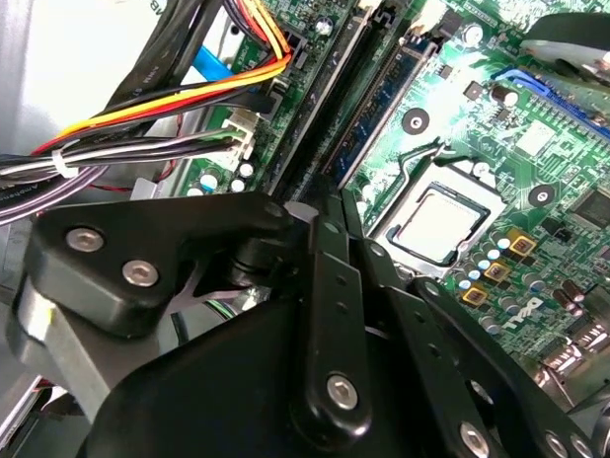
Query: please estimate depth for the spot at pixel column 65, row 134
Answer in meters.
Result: about 0.121 meters
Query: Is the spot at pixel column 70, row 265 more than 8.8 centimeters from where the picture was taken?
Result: nope
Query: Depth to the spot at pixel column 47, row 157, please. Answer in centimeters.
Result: about 11.9 centimeters
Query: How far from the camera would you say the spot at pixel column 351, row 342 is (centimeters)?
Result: about 7.8 centimeters
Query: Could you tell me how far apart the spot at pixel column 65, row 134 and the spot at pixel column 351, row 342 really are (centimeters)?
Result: about 10.8 centimeters
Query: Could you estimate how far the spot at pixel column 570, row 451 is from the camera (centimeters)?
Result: about 8.0 centimeters
